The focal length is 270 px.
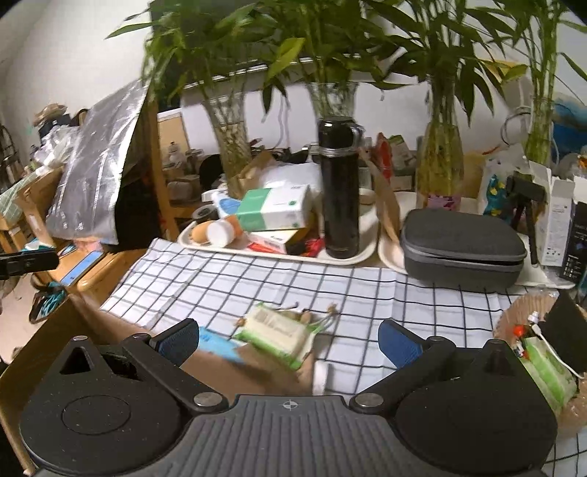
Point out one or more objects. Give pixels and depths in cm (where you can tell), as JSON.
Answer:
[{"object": "cardboard box", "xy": [250, 371]}, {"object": "woven basket", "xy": [514, 323], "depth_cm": 28.6}, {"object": "grey case", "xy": [462, 253], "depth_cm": 33.1}]

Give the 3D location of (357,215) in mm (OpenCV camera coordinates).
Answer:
(113, -67, 451)

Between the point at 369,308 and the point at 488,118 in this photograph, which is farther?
the point at 488,118

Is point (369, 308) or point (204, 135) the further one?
point (204, 135)

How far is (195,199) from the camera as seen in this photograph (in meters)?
1.030

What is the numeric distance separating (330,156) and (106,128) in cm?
77.0

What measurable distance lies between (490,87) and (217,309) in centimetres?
108.1

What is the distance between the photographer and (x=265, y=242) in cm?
53.6

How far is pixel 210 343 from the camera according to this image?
1.173 ft

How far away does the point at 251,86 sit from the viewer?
1006 millimetres

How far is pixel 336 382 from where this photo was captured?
0.993 feet

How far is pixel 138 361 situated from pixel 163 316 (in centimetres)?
40.6

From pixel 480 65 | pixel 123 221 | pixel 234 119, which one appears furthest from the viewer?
pixel 123 221

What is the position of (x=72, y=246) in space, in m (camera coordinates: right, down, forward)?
(-0.788, -0.032, 0.770)

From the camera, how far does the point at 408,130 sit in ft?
2.925

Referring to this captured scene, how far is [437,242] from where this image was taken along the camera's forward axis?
1.191 feet

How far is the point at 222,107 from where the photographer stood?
552mm
